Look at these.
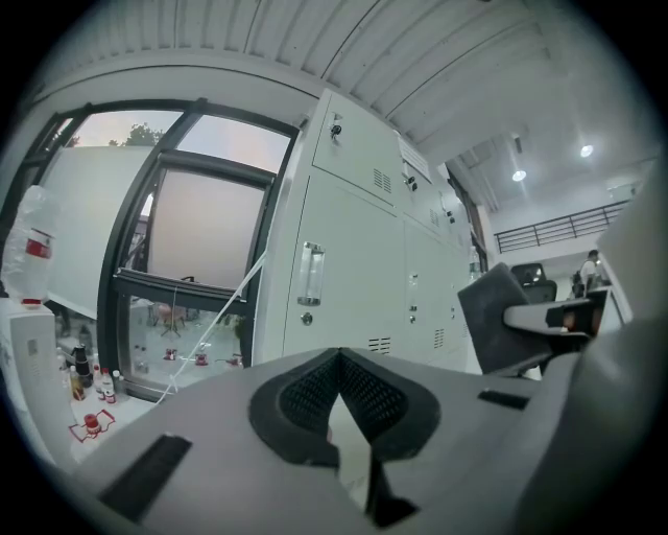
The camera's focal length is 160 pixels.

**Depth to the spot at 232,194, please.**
I'd say 91.9 cm.

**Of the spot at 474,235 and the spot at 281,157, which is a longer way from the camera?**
My answer is the spot at 474,235.

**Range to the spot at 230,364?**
It's roughly 108.4 cm from the lens.

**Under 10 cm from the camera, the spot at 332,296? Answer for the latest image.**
No.

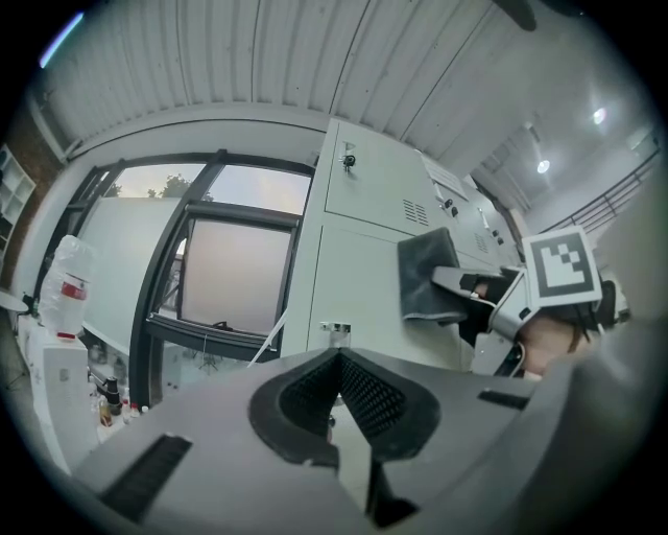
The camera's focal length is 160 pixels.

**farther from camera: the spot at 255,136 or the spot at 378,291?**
Farther: the spot at 255,136

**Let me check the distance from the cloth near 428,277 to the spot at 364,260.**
Close to 10.0 cm.

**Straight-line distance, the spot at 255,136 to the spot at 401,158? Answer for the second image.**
Close to 141.3 cm.

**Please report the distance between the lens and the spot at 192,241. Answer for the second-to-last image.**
83.3 cm or so.

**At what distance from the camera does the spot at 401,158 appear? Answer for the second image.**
About 42.4 cm.

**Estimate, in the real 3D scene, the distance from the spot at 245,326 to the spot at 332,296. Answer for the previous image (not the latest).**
Best guess: 77.8 cm.

